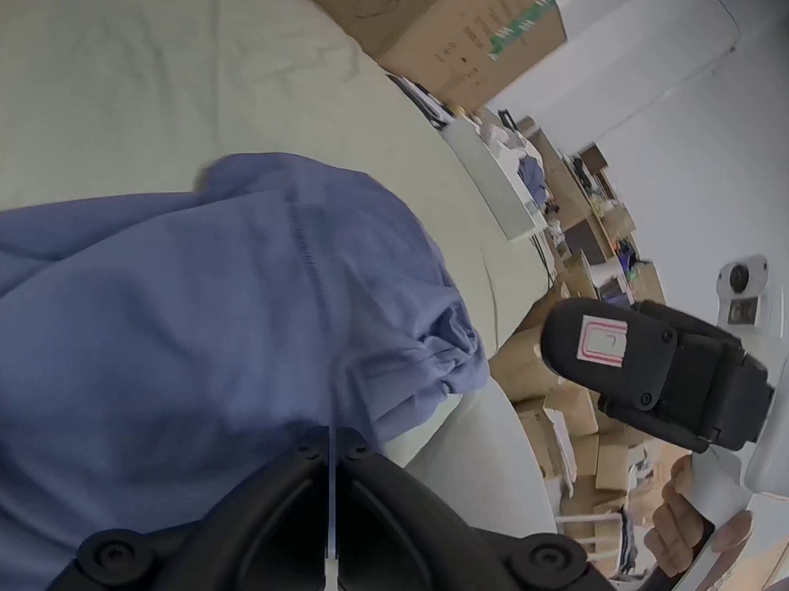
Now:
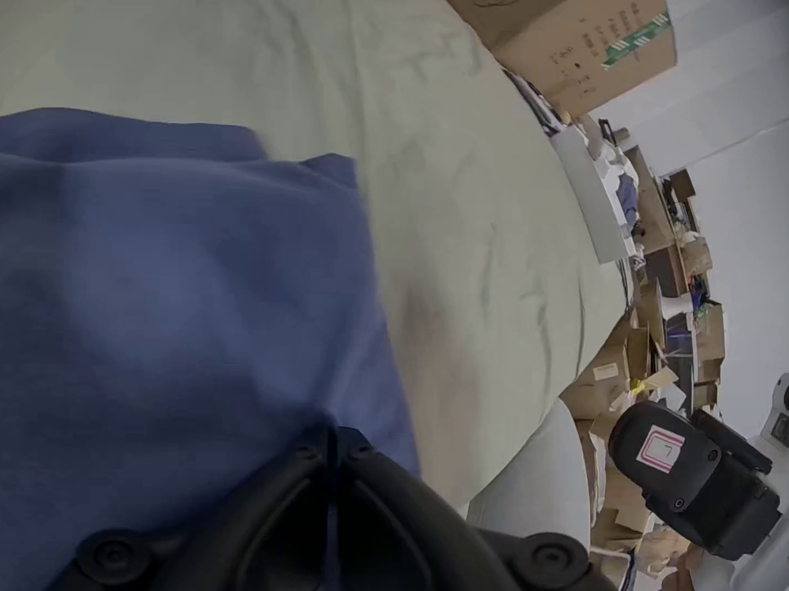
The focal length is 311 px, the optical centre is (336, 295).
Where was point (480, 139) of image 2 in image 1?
[352, 138]
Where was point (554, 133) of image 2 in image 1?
[443, 126]
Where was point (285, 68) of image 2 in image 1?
[147, 99]
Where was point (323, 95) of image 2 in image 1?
[181, 117]
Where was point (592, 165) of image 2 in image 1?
[486, 149]
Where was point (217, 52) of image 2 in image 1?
[87, 93]
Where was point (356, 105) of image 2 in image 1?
[214, 123]
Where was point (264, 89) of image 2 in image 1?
[124, 121]
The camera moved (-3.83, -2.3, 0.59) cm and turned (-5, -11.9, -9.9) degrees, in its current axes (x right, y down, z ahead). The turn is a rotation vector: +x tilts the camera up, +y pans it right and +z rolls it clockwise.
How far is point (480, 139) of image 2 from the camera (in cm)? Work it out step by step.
Match in image 1: (352, 138)
Lens distortion: too large to triangulate
Depth by eye ≈ 27.5 cm
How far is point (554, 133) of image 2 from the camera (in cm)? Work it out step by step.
Match in image 1: (443, 126)
Lens distortion: too large to triangulate
Depth by eye ≈ 48.0 cm
